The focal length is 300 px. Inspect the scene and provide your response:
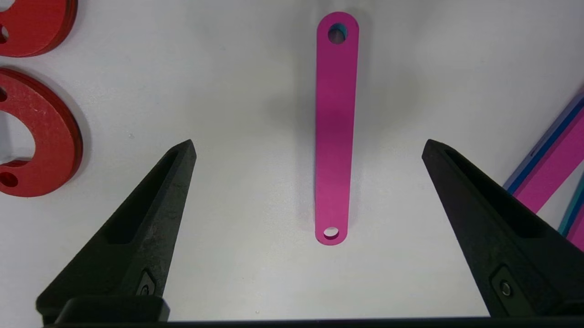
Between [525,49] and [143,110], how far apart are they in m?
0.208

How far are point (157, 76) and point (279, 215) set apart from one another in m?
0.107

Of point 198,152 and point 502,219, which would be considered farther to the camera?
point 198,152

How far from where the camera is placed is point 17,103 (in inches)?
5.84

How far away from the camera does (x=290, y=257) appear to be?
0.200 meters

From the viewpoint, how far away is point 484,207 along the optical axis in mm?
83

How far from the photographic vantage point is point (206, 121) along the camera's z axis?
0.163 metres

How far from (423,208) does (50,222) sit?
23.8cm

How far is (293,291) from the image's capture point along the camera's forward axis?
21.2 cm

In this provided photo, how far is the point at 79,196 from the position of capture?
17.8 centimetres

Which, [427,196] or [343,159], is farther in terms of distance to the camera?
[427,196]

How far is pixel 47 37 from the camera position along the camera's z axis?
138 mm

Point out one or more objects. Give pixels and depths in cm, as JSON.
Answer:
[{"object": "strip", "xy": [335, 127], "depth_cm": 15.7}]

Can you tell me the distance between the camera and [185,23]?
0.145 m

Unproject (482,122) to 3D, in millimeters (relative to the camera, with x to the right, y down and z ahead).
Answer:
(111, -23, 168)

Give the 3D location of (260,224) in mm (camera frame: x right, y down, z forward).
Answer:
(-18, 40, 190)

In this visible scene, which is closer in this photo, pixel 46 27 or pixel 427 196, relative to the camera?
pixel 46 27

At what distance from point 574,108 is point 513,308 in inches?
5.99
